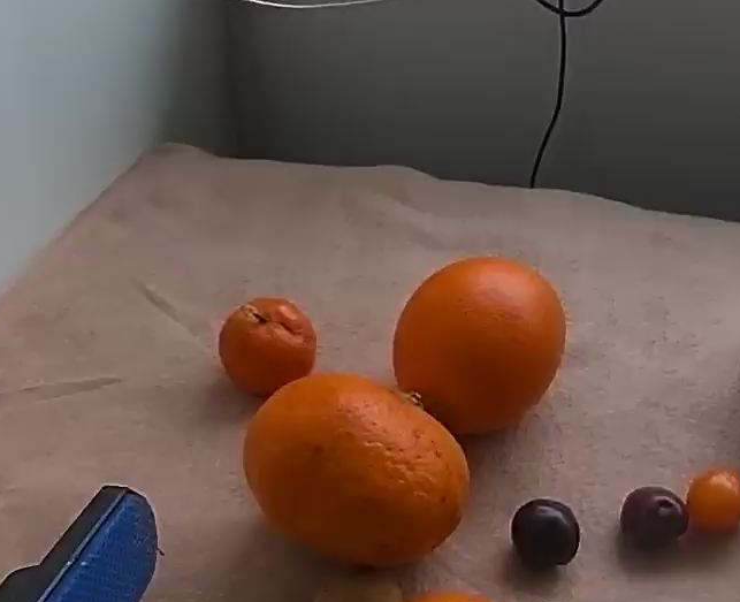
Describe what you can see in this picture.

Several orange fruits and two small dark round fruits sit on a pinkish-beige cloth, with a blue and black gripper finger at the lower left and a thin dark cable hanging against a grey wall behind.

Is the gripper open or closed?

Only one blue and black finger is in view at the lower left, so it isn't clear whether the gripper is open or closed.

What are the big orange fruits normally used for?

They are normally eaten or squeezed for juice.

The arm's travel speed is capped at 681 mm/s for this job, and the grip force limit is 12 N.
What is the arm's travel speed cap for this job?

The travel speed cap is 681 mm/s.

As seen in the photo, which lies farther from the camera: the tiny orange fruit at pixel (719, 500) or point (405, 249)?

point (405, 249)

